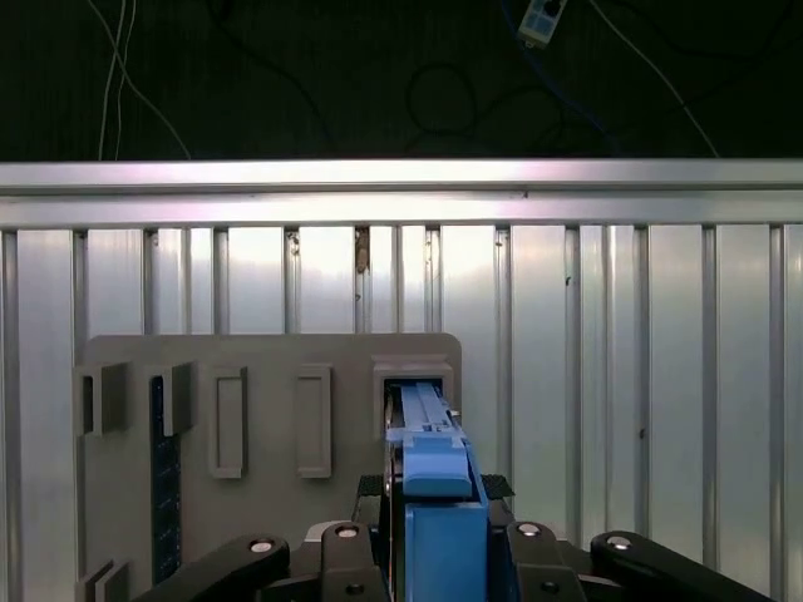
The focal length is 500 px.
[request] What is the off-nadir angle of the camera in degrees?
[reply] 1°
